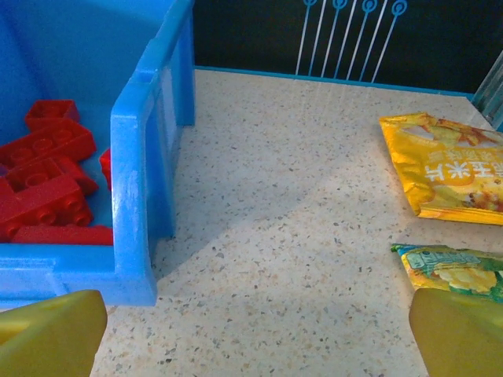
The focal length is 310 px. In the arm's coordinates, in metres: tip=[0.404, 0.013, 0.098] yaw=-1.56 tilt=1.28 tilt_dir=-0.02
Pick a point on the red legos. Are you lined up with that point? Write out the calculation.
Red legos: at (47, 177)
Where the gripper would land if it went straight down: below the picture
Offset right in the picture ≈ -0.138 m
Offset up in the picture ≈ 0.115 m
Picture right, in the arm's axes = (cos(yaw), sin(yaw)) = (cos(-1.56), sin(-1.56)) = (0.011, -1.000)
Picture up, in the arm's axes = (-sin(yaw), cos(yaw)) = (1.000, 0.011)
Move = offset right · picture right + offset up · picture up = -0.138 · (0.011, -1.000) + 0.115 · (1.000, 0.011) = (0.113, 0.139) m
Target = tip + move = (0.404, 0.013) + (0.113, 0.139) = (0.517, 0.152) m
Length of the move = √(0.113² + 0.139²) = 0.179 m
Lined up (within 0.02 m)? 0.179 ≥ 0.02, so no
